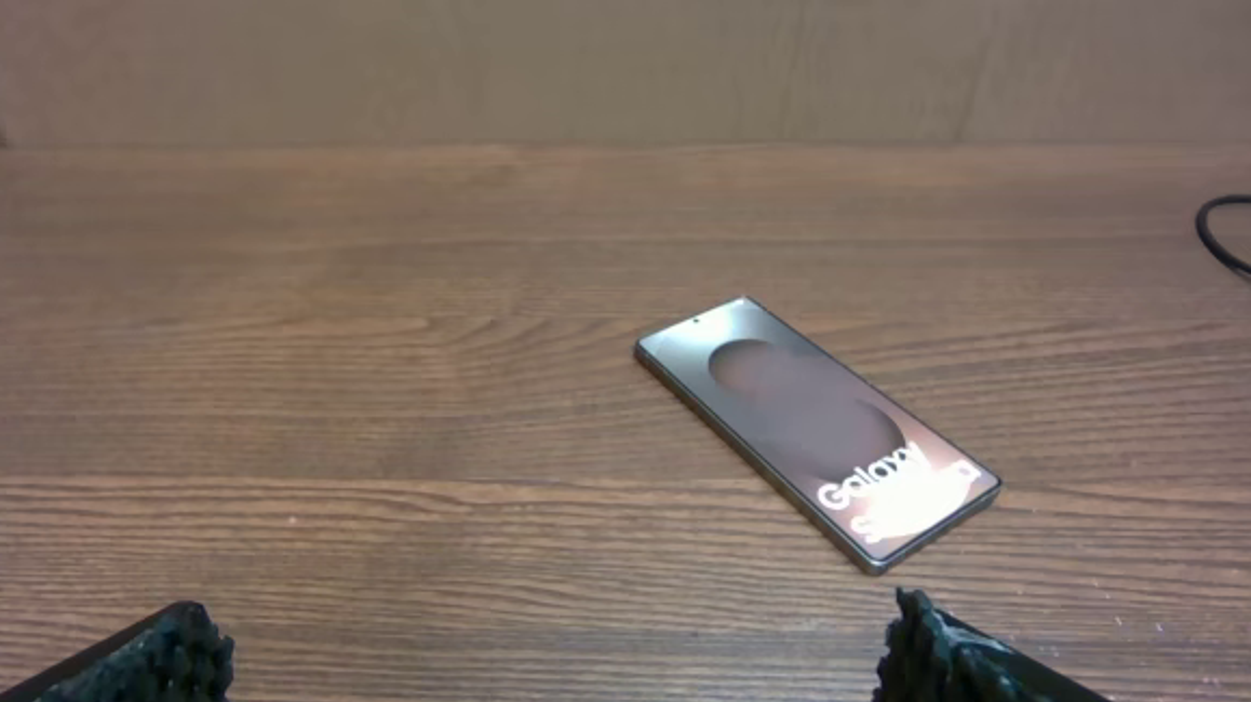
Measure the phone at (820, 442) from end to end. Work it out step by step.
Physical span ≈ 16.2 cm
Edges: (663, 329), (942, 530)
Apparent span = √((942 - 663)² + (530 - 329)²) = 344 px
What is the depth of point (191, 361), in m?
0.38
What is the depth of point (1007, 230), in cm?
47.0
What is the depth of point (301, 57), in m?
0.56
